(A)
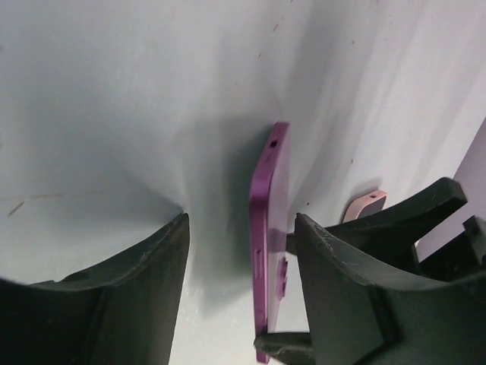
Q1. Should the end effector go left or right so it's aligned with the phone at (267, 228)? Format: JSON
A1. {"answer": "right"}

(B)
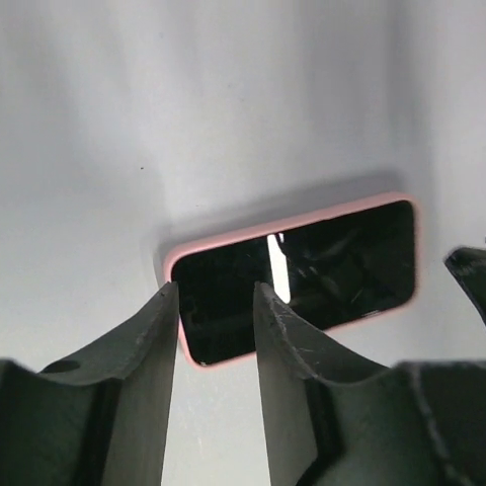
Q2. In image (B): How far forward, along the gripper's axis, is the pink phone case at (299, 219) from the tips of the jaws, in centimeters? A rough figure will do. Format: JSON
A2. {"answer_cm": 6}

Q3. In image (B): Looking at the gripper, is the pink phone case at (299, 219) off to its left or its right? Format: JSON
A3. {"answer": "right"}

